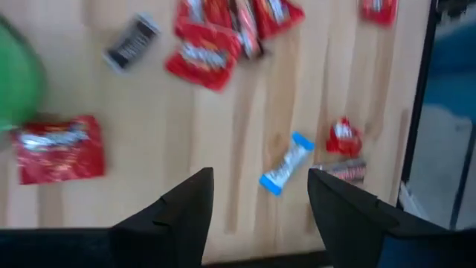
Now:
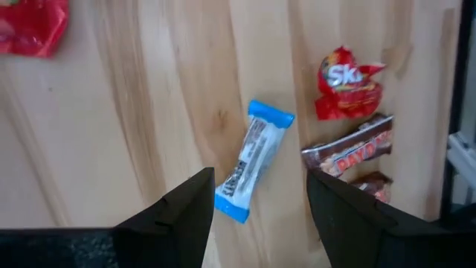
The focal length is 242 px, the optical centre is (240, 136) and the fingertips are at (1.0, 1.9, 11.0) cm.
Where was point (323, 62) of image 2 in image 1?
[334, 122]
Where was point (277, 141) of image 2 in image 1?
[304, 156]
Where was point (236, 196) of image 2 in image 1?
[277, 179]
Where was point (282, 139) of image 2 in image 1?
[307, 156]
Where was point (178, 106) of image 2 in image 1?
[260, 127]
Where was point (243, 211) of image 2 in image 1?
[278, 188]
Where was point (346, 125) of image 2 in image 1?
[340, 158]
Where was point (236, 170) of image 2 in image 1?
[280, 165]
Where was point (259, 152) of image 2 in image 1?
[294, 159]
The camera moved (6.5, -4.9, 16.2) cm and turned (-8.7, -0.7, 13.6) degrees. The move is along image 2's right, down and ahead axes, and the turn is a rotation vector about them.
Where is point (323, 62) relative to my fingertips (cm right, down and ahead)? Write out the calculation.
Same point in image 1: (334, 122)
Lens distortion: small
Without the rotation = (334, 122) rotated by (8.7, 0.7, -13.6) degrees = (329, 62)
Parallax in x = 329 − 323 = 6 px, too small to triangulate
Estimated depth ≈ 17.8 cm
Right of the camera = (x − centre x) × depth / focal length = (323 − 240) × 17.8 / 242 = 6.1 cm
Down from the camera = (y − centre y) × depth / focal length = (62 − 136) × 17.8 / 242 = -5.4 cm
From the fingertips = (right, down, depth) − fingertips = (6.1, -5.4, 17.8) − (1.0, 1.9, 11.0) = (5.1, -7.3, 6.8) cm
Is that point where the fingertips would close? no
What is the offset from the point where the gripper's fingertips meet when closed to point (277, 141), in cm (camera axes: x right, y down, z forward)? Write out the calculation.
Same point in image 1: (304, 156)
Lens distortion: small
Without the rotation = (304, 156) rotated by (8.7, 0.7, -13.6) degrees = (306, 103)
Parallax in y = 103 − 141 = -38 px
Pixels from centre = 103 − 136 = -33 px
Depth = (focal length × move down − pixels from centre × move ahead) / parallax = (242 × (-4.9) − (-33) × 16.2) / (-38) = (-1185.8 − (-534.6)) / (-38) = -651.2 / (-38) = 17.1 cm
Right of the camera = (x − centre x) × depth / focal length = (277 − 240) × 17.1 / 242 = 2.6 cm
Down from the camera = (y − centre y) × depth / focal length = (141 − 136) × 17.1 / 242 = 0.4 cm
From the fingertips = (right, down, depth) − fingertips = (2.6, 0.4, 17.1) − (1.0, 1.9, 11.0) = (1.6, -1.5, 6.1) cm
Is that point where the fingertips would close? no
